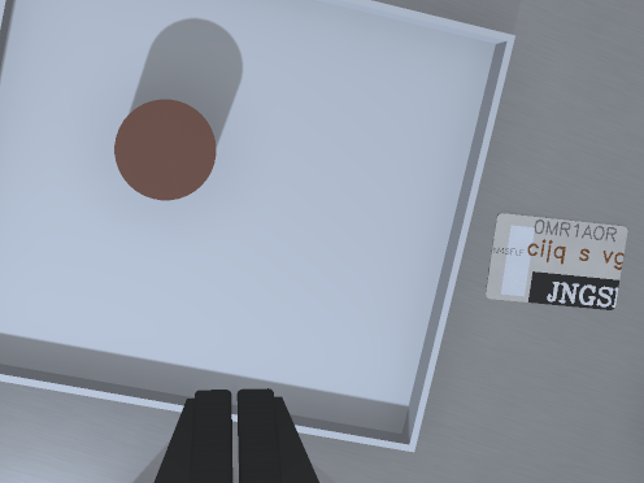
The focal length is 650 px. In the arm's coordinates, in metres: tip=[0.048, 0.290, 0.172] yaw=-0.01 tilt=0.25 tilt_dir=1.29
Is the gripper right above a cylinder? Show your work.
Cylinder: at (165, 149)
Spot straight below the gripper: (200, 218)
Offset right in the picture ≈ -0.018 m
Offset up in the picture ≈ 0.042 m
Picture right, in the arm's axes = (cos(yaw), sin(yaw)) = (cos(-0.01), sin(-0.01)) = (1.000, -0.010)
Picture up, in the arm's axes = (-sin(yaw), cos(yaw)) = (0.010, 1.000)
Move = offset right × picture right + offset up × picture up = -0.018 × (1.000, -0.010) + 0.042 × (0.010, 1.000) = (-0.018, 0.042) m
Target = tip + move = (0.048, 0.290) + (-0.018, 0.042) = (0.030, 0.332) m
Distance to move = √((-0.018)² + 0.042²) = 0.046 m
Lined up (within 0.02 m)? 0.046 ≥ 0.02, so no
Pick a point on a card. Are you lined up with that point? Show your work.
Card: at (556, 261)
Spot straight below the gripper: (200, 218)
Offset right in the picture ≈ 0.221 m
Offset up in the picture ≈ -0.035 m
Picture right, in the arm's axes = (cos(yaw), sin(yaw)) = (cos(-0.01), sin(-0.01)) = (1.000, -0.010)
Picture up, in the arm's axes = (-sin(yaw), cos(yaw)) = (0.010, 1.000)
Move = offset right × picture right + offset up × picture up = 0.221 × (1.000, -0.010) + (-0.035) × (0.010, 1.000) = (0.221, -0.037) m
Target = tip + move = (0.048, 0.290) + (0.221, -0.037) = (0.269, 0.253) m
Distance to move = √(0.221² + (-0.037)²) = 0.224 m
Lined up (within 0.02 m)? 0.224 ≥ 0.02, so no
